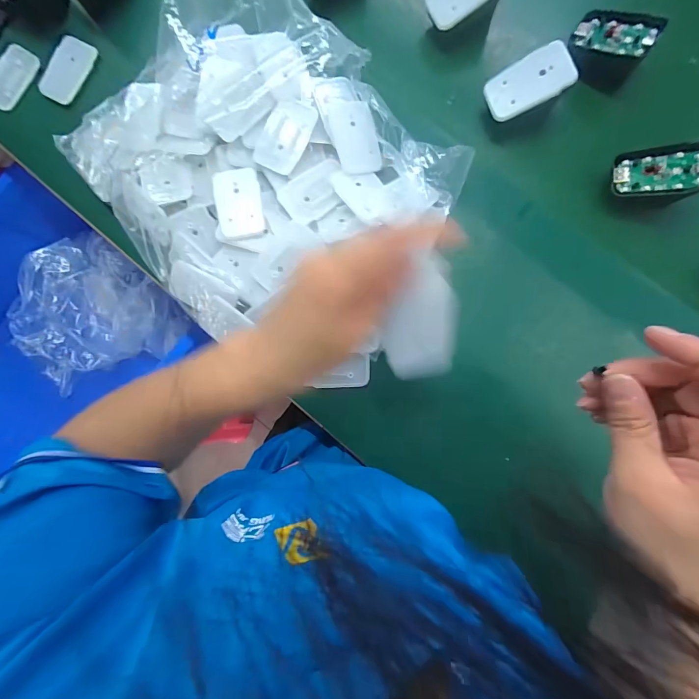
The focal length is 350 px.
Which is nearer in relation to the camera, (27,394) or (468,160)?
(468,160)

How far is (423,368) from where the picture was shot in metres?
0.251

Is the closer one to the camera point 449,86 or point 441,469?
point 441,469

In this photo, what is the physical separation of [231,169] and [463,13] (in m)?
0.264

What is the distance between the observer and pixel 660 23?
300 mm

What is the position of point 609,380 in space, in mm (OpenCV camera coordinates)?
(140, 17, 187)

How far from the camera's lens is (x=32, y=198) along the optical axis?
54.4cm

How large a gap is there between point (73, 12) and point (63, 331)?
423 millimetres

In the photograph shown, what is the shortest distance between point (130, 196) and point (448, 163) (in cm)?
29.1

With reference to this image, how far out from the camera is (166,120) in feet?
1.098

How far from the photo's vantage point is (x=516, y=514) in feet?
1.004

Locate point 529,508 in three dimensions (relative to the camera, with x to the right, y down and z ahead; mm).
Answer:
(158, 140, 305)

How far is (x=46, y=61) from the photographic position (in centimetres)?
38.4

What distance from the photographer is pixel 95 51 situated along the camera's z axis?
0.372m

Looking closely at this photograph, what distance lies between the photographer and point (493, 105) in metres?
0.322

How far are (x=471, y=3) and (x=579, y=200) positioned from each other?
20.9cm

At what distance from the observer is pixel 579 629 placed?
26.4cm

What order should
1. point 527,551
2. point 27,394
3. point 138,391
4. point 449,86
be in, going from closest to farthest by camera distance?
point 138,391
point 527,551
point 449,86
point 27,394

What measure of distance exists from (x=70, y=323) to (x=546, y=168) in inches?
26.93

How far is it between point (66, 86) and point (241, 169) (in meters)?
0.233

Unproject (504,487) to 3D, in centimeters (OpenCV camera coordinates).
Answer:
(14.0, 12.5, 31.4)

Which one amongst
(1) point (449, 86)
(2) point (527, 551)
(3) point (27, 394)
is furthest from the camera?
(3) point (27, 394)

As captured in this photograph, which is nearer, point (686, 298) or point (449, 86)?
point (686, 298)
